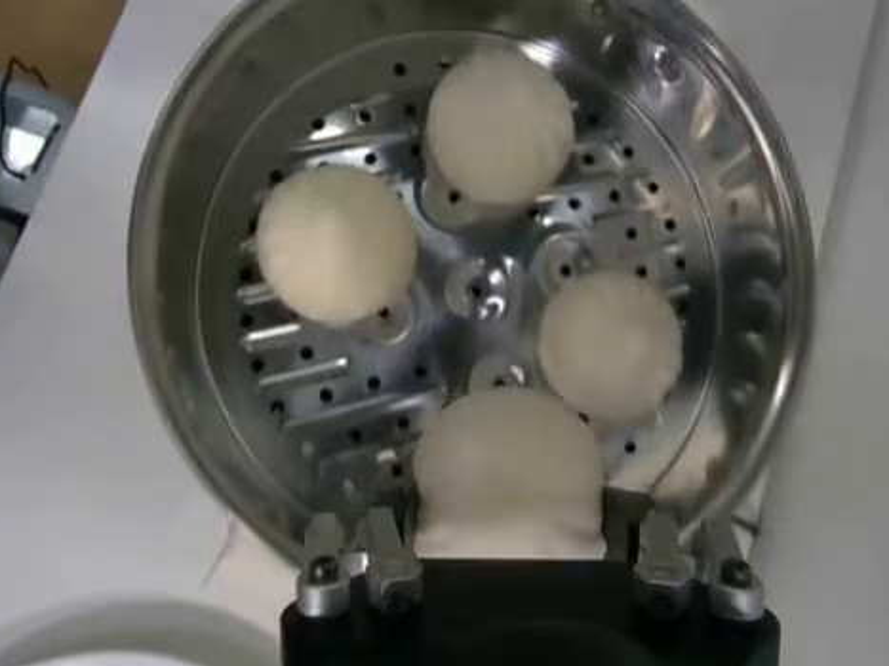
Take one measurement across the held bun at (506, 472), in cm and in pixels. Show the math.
True size ≈ 7.2 cm
Opposite edges: (414, 472), (602, 472)
Size in the image = 602 − 414 = 188 px
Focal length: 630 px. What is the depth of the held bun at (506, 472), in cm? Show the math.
Distance from the camera = focal length × true size / size in the image = 630 × 7.2 / 188 = 24.1 cm
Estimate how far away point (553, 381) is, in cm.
31.3
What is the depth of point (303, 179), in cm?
28.2
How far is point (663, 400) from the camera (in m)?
0.341
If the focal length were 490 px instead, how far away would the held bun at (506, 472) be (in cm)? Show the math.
Distance from the camera = focal length × true size / size in the image = 490 × 7.2 / 188 = 18.8 cm
